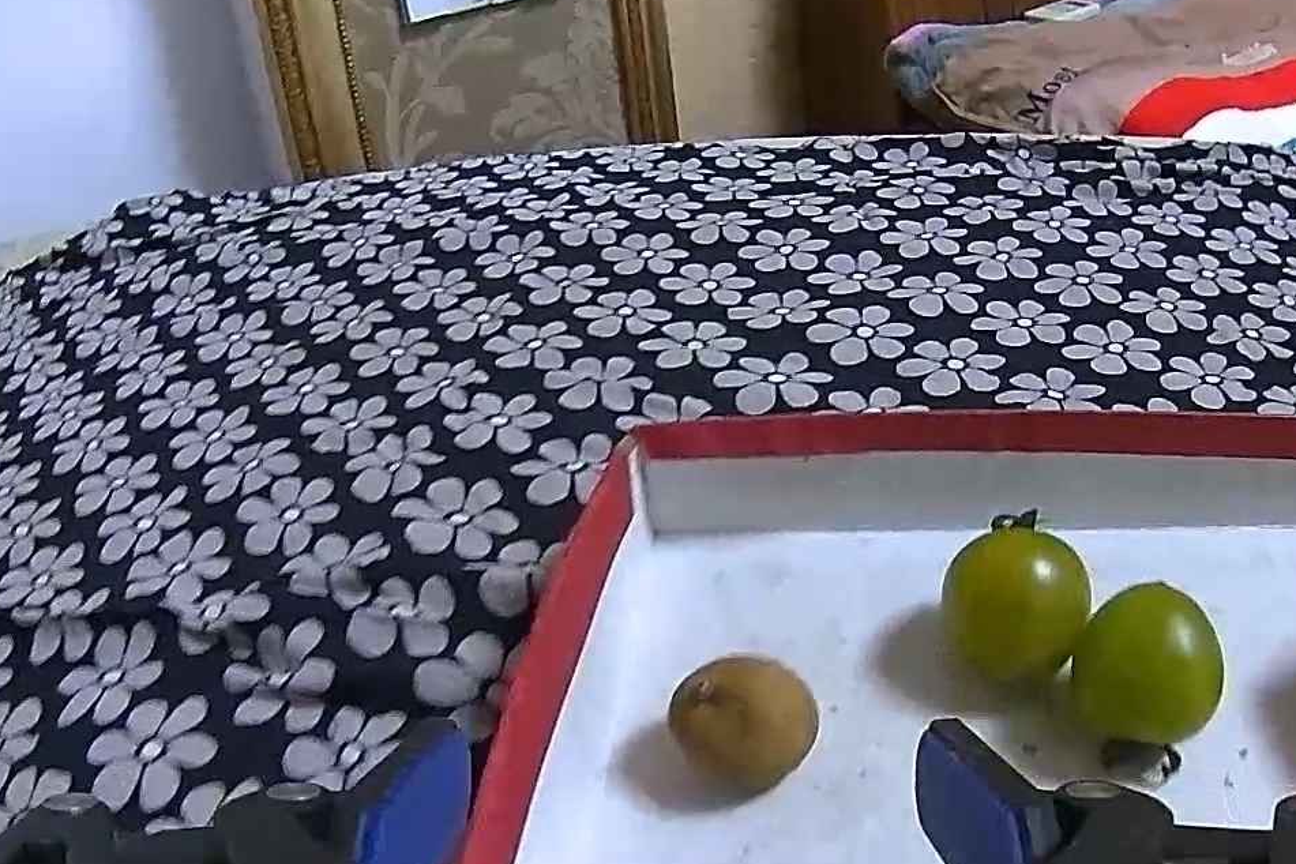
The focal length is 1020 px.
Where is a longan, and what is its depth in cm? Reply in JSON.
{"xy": [743, 720], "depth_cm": 20.1}
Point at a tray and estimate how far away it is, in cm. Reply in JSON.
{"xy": [1115, 439], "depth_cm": 24.9}
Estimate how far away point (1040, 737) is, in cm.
21.4
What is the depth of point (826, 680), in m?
0.233
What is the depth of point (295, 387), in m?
0.383
